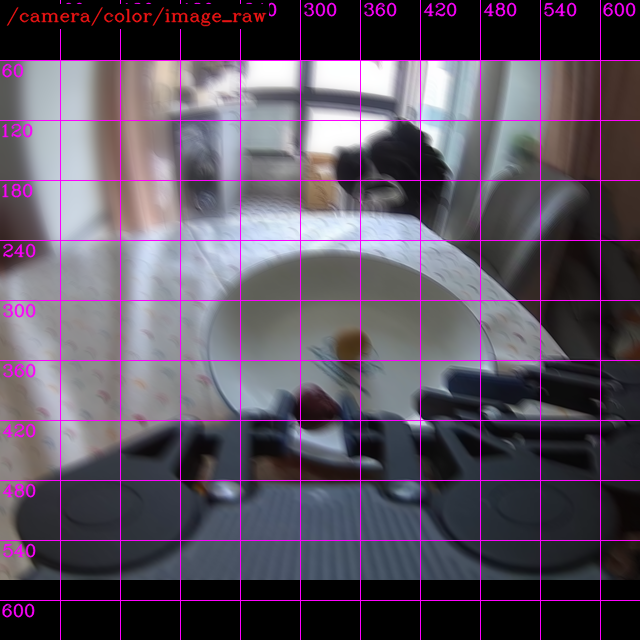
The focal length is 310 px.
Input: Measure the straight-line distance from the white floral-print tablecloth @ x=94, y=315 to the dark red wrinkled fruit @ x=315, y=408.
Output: Around 26.2 centimeters
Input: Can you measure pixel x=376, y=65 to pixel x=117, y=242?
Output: Around 237.4 centimeters
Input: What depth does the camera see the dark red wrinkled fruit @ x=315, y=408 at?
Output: Around 13.3 centimeters
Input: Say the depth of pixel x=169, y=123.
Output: Around 113.1 centimeters
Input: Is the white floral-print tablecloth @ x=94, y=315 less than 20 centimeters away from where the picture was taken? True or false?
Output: False
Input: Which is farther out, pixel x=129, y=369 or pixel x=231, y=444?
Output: Pixel x=129, y=369
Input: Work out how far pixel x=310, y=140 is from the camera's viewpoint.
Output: Around 242.8 centimeters
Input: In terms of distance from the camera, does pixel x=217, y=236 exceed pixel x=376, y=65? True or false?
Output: False
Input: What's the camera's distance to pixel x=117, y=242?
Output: Around 36.1 centimeters
